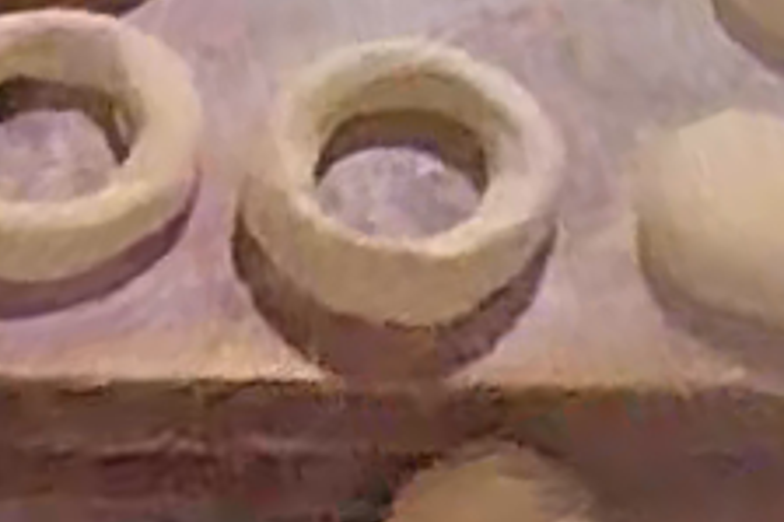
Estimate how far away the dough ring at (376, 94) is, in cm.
51.3
